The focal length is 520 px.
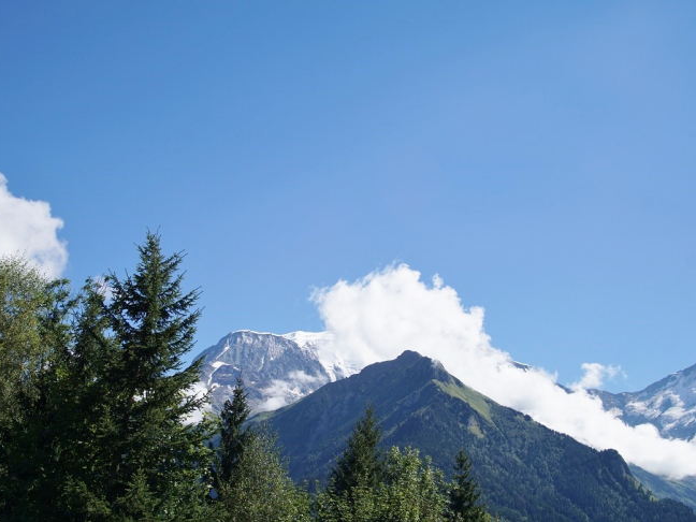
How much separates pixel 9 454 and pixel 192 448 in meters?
10.9

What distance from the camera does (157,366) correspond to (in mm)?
22987

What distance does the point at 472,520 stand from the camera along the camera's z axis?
4644 centimetres

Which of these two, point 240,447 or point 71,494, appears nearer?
point 71,494

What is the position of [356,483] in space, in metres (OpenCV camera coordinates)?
(0.68, 19.64, 45.45)

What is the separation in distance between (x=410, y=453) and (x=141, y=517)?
779 inches

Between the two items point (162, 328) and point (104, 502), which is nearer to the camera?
point (104, 502)

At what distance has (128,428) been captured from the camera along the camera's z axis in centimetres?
2202

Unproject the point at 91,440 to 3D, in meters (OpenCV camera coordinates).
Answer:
(-11.31, 7.94, 22.41)

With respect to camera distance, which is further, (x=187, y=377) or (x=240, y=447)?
(x=240, y=447)

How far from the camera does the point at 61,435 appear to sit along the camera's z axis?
23.1m

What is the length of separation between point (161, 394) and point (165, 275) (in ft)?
18.5

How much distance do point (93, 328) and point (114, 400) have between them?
4.39 m

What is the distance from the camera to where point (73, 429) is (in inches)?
881

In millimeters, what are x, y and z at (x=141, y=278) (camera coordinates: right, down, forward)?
(-9818, 842, 24155)

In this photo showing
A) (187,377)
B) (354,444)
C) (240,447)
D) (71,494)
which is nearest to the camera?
(71,494)

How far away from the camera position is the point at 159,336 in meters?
23.5

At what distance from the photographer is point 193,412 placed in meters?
23.8

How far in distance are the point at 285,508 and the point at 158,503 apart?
1374 centimetres

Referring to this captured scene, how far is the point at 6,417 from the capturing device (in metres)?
30.4

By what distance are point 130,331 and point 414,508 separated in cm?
1590

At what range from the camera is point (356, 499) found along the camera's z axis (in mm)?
32090

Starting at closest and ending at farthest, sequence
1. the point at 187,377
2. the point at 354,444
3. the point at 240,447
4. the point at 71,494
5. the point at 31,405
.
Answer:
the point at 71,494, the point at 187,377, the point at 31,405, the point at 240,447, the point at 354,444
